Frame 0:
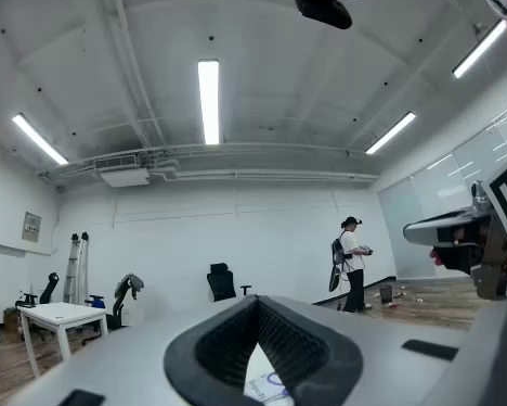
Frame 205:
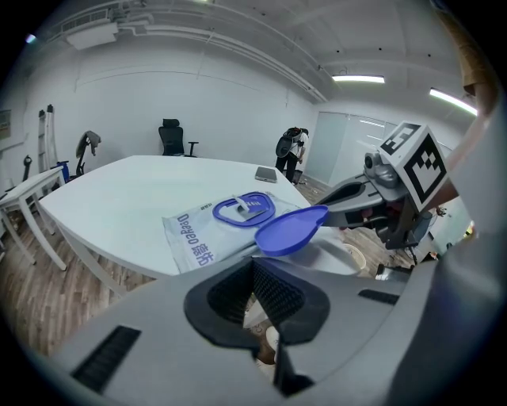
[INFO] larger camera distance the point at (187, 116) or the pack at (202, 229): The point at (187, 116).
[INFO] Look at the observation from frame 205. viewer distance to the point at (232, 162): 2 feet.
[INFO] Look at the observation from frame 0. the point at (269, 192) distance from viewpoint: 12 feet.
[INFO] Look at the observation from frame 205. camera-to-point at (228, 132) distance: 8 feet.
